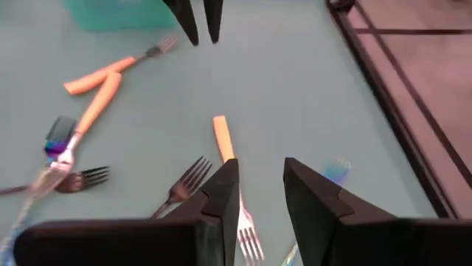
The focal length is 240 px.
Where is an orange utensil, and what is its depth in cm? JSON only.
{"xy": [79, 86], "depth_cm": 35.0}
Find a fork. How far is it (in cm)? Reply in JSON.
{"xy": [248, 239], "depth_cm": 29.3}
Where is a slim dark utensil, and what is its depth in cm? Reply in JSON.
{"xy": [186, 185], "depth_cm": 31.2}
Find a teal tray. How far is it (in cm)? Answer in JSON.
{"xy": [100, 15], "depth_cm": 40.7}
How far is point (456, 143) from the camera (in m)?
1.546
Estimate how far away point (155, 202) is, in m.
0.300
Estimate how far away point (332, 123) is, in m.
0.401
